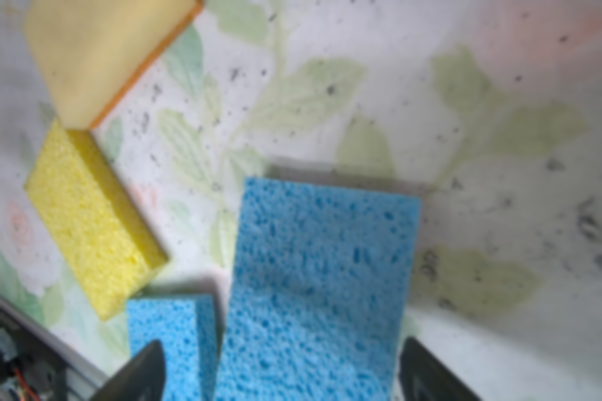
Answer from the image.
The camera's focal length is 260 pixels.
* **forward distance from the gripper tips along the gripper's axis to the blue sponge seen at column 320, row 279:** 0.02 m
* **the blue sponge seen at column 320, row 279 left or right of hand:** right
